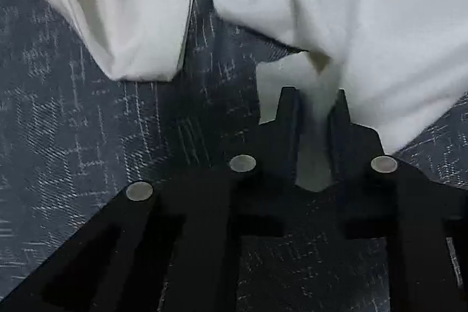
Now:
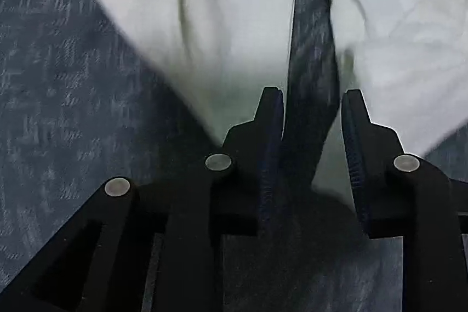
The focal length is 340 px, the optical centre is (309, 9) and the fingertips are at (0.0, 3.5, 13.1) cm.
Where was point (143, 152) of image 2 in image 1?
[49, 99]
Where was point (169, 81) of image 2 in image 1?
[69, 21]
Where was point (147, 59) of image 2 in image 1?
[49, 2]
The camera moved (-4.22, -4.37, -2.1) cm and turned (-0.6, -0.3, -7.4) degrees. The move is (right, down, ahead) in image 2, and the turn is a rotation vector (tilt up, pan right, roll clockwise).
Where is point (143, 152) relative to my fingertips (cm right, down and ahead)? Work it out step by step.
Same point in image 1: (49, 99)
Lens distortion: too large to triangulate
Estimated depth ≈ 13.9 cm
Right of the camera ≈ -8.0 cm
Down from the camera ≈ 6.9 cm
Offset = (right, down, depth) - fingertips = (-8.0, 6.9, 13.9) - (0.0, 3.5, 13.1) = (-8.0, 3.4, 0.8) cm
If I closed now, would that point be between the fingertips? no
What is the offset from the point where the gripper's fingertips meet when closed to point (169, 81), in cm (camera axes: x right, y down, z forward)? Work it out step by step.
Same point in image 1: (69, 21)
Lens distortion: too large to triangulate
Estimated depth ≈ 14.2 cm
Right of the camera ≈ -6.4 cm
Down from the camera ≈ 3.3 cm
Offset = (right, down, depth) - fingertips = (-6.4, 3.3, 14.2) - (0.0, 3.5, 13.1) = (-6.4, -0.2, 1.1) cm
If I closed now, would that point be between the fingertips? no
